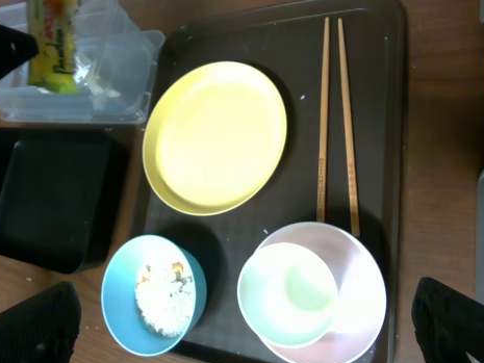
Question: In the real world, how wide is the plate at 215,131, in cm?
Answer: 18.5 centimeters

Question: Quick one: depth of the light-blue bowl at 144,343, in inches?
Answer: 14.0 inches

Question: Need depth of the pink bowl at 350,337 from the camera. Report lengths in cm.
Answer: 28.6 centimeters

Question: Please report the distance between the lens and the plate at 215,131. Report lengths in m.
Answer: 0.407 meters

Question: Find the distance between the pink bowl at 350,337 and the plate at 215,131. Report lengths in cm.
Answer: 26.0 centimeters

